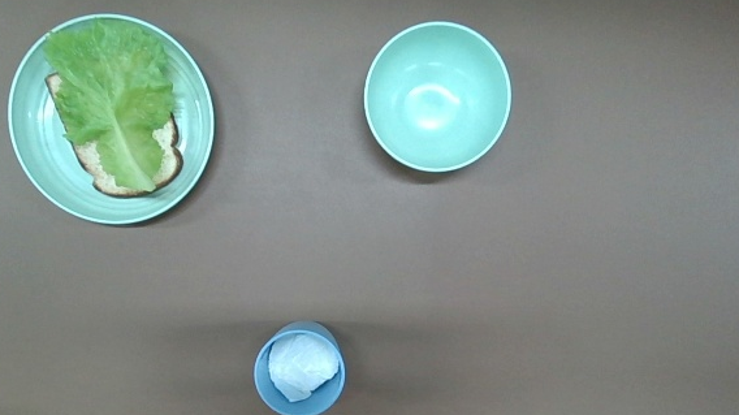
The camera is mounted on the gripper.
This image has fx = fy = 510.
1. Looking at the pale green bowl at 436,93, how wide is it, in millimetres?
roughly 136 millimetres
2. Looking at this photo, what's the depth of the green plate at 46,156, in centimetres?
Maybe 50.5 centimetres.
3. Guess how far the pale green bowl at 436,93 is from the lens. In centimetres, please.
The depth is 50.2 centimetres.
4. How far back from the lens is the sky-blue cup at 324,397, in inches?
About 18.4 inches.
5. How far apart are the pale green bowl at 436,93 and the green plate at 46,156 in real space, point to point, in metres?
0.398 metres or so.
